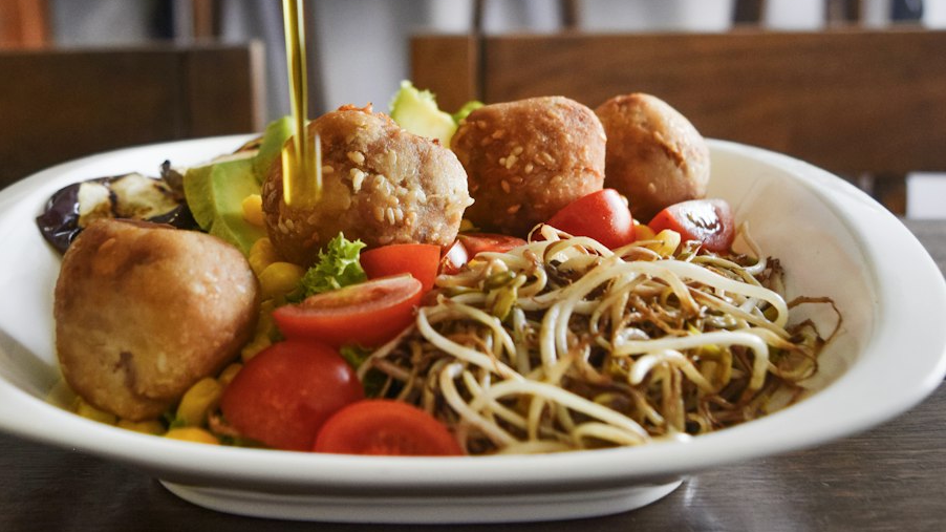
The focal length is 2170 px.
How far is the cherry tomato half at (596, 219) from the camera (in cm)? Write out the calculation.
Edge pixels: (558, 211), (634, 238)
Actual size ≈ 2.2 cm
Size in the image = √((634 - 558)² + (238 - 211)²) = 81 px
Depth = focal length · actual size / size in the image = 2170 · 2.2 / 81 = 58.9 cm
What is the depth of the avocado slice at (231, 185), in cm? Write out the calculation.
Edge pixels: (287, 116), (245, 255)
Actual size ≈ 4.1 cm
Size in the image = √((287 - 245)² + (255 - 116)²) = 145 px
Depth = focal length · actual size / size in the image = 2170 · 4.1 / 145 = 61.4 cm
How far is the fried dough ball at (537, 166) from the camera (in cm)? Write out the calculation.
Edge pixels: (451, 150), (605, 150)
Actual size ≈ 4.4 cm
Size in the image = 605 - 451 = 154 px
Depth = focal length · actual size / size in the image = 2170 · 4.4 / 154 = 62.0 cm
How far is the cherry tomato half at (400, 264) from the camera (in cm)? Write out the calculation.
Edge pixels: (362, 253), (438, 272)
Actual size ≈ 2.0 cm
Size in the image = √((438 - 362)² + (272 - 253)²) = 78 px
Depth = focal length · actual size / size in the image = 2170 · 2.0 / 78 = 55.6 cm
